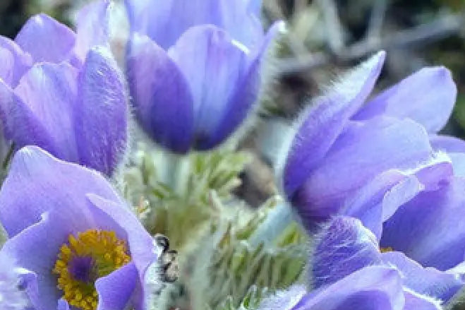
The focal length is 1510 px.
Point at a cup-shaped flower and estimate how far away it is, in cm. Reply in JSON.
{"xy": [379, 150], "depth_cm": 37.0}
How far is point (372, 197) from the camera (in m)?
0.352
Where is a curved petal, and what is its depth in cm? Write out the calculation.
Location: (327, 122)
Endpoints: (284, 190), (381, 51)
Apparent size = sqrt((381 - 284)^2 + (190 - 51)^2) = 169 px
True size: about 4.3 cm
Depth = focal length * true size / apparent size = 1510 * 4.3 / 169 = 38.4 cm
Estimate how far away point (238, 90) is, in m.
0.395
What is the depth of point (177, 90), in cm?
38.9
